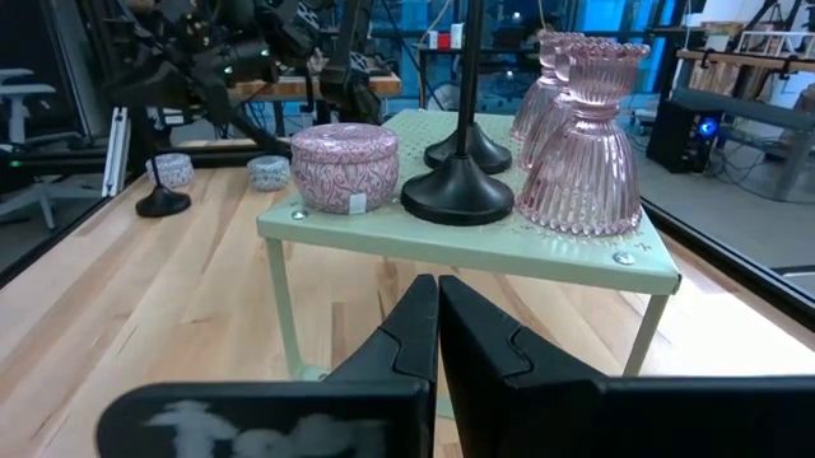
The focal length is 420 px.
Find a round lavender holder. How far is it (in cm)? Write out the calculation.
Pixel: (344, 153)
Edge pixels: (292, 169), (397, 169)
Size in the image = 397 - 292 = 105 px
True size ~ 5.9 cm
Distance = focal length * true size / size in the image = 420 * 5.9 / 105 = 23.6 cm
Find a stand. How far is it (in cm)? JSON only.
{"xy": [453, 196], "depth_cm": 22.9}
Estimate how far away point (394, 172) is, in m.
0.24
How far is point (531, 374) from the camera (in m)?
0.06
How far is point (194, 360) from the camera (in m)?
0.32
